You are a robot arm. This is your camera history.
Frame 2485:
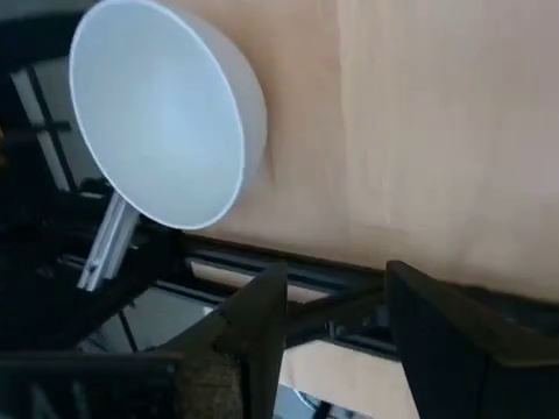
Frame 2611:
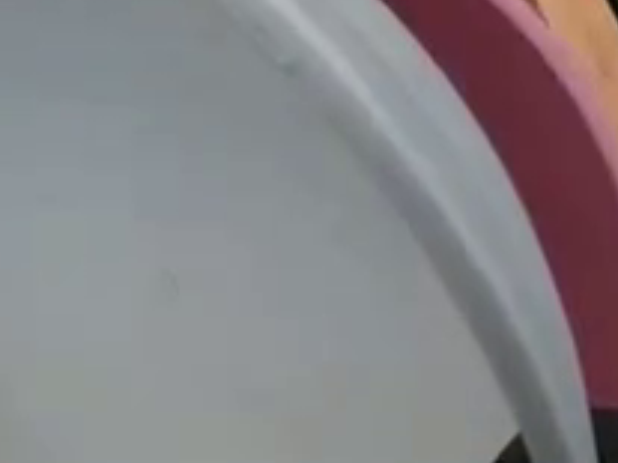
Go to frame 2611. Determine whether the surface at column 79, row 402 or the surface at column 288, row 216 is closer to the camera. the surface at column 288, row 216
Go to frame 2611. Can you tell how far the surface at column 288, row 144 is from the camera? 0.111 meters
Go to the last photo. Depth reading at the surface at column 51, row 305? 0.134 meters
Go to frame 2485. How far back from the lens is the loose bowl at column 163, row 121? 0.321 meters
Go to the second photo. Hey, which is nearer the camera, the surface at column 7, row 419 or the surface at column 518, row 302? the surface at column 518, row 302
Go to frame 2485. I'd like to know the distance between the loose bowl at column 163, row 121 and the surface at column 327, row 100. 0.143 meters
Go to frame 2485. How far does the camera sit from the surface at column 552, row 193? 0.211 meters
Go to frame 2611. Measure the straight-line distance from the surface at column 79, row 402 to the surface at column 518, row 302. 0.082 meters
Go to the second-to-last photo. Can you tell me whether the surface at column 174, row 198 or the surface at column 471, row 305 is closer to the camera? the surface at column 471, row 305
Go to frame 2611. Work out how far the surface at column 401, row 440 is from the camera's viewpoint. 0.116 meters
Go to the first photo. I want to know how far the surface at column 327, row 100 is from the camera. 0.265 meters
